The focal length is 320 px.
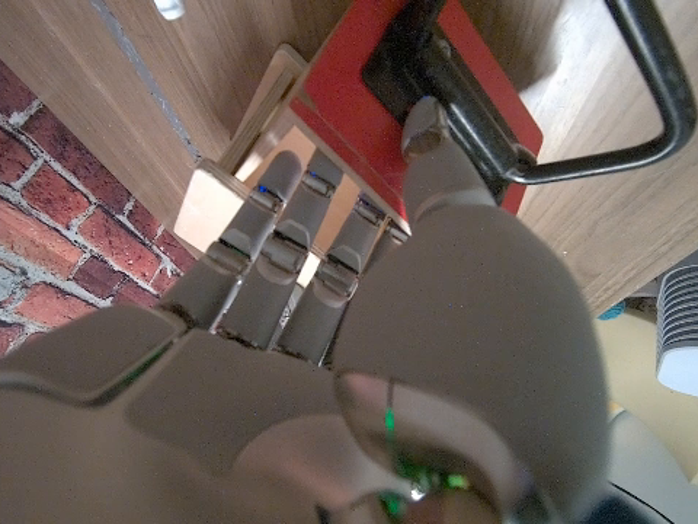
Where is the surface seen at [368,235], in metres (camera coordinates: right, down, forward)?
(0.007, -0.010, 0.127)

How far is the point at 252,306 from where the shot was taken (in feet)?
0.330

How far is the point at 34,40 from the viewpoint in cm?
32.8

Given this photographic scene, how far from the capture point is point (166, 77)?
11.66 inches

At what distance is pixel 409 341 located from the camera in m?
0.053

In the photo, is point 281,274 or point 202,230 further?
point 202,230

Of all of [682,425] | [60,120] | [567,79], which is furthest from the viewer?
[682,425]

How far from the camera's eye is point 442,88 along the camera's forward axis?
0.126 metres

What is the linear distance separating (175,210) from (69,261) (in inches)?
7.25

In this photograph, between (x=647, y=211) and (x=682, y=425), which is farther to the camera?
(x=682, y=425)

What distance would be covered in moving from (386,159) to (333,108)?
0.080ft

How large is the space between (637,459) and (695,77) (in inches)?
76.96

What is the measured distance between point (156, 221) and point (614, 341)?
1587mm

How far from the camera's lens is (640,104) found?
17.4 cm

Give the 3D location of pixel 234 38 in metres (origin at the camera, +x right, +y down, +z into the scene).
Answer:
(-0.083, -0.148, 0.234)

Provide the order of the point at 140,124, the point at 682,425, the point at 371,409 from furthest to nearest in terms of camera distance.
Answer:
the point at 682,425 > the point at 140,124 > the point at 371,409

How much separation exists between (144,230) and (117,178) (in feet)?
0.387

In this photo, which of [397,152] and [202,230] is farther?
[202,230]

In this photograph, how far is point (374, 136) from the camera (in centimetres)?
11.7

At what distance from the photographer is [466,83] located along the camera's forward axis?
13.3 centimetres

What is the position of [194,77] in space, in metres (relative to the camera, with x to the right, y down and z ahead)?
(-0.137, -0.149, 0.282)

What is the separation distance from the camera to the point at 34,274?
472 mm

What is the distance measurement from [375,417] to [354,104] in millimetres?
98
